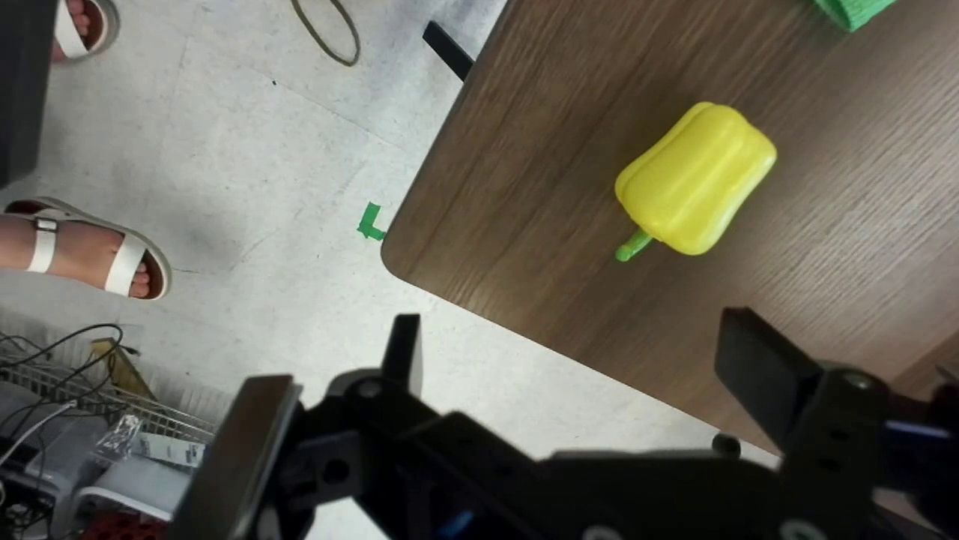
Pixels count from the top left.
What's the minimum gripper opening that fits around the yellow pepper near (696,181)? Round it. -> About 0.05 m across.
What's the depth to the bench near (518,217)? Round it. -> Roughly 0.28 m from the viewpoint.
What's the camera depth reading for the yellow pepper near (696,181)? Round it. -> 0.22 m or so.
